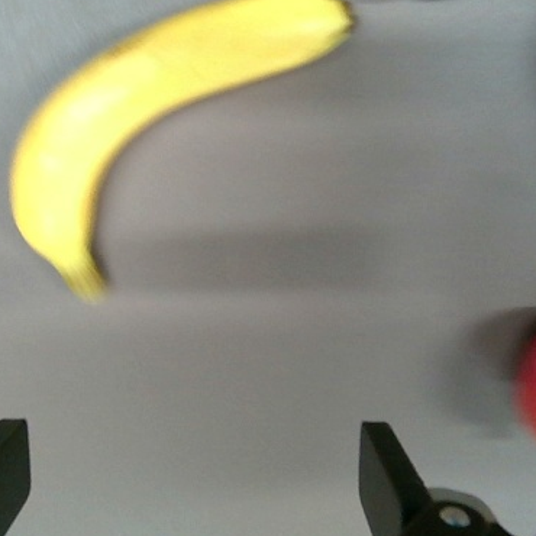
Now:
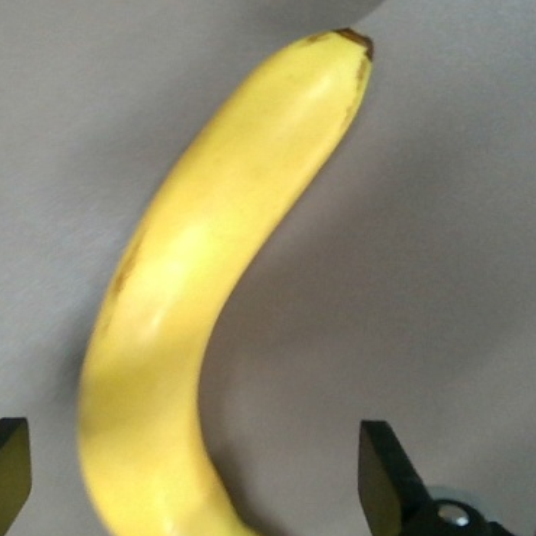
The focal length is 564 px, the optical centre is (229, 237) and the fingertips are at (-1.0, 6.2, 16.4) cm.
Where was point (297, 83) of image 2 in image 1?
[295, 14]
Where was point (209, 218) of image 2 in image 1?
[193, 53]
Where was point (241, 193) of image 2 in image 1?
[221, 53]
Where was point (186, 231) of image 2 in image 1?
[175, 51]
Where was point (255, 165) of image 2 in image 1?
[239, 43]
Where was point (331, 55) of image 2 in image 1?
[324, 12]
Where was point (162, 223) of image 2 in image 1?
[162, 37]
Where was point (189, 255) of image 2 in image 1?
[167, 66]
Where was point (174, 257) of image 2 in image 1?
[158, 61]
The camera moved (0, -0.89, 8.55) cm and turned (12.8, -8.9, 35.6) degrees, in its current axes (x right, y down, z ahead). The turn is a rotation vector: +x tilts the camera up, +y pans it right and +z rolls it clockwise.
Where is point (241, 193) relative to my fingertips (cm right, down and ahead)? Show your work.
Same point in image 1: (221, 53)
Lens distortion: small
Corrected for the turn = (221, 53) rotated by (-12.8, 8.9, -35.6) degrees = (238, 189)
Shift in y = 189 - 193 = -4 px, too small to triangulate
Estimated depth ≈ 16.3 cm
Right of the camera = (x - centre x) * depth / focal length = (241 - 229) * 16.3 / 564 = 0.3 cm
Down from the camera = (y - centre y) * depth / focal length = (193 - 237) * 16.3 / 564 = -1.3 cm
From the fingertips = (right, down, depth) - fingertips = (0.3, -1.3, 16.3) - (-1.0, 6.2, 16.4) = (1.3, -7.5, -0.1) cm
Between the fingers? no
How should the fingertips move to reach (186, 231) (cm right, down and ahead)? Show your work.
Same point in image 1: (175, 51)
Lens distortion: small, but the parallax is too slight for a reliable depth
Estimated depth ≈ 16.3 cm
Right of the camera = (x - centre x) * depth / focal length = (186 - 229) * 16.3 / 564 = -1.2 cm
Down from the camera = (y - centre y) * depth / focal length = (231 - 237) * 16.3 / 564 = -0.2 cm
From the fingertips = (right, down, depth) - fingertips = (-1.2, -0.2, 16.3) - (-1.0, 6.2, 16.4) = (-0.2, -6.4, -0.1) cm
Between the fingers? no
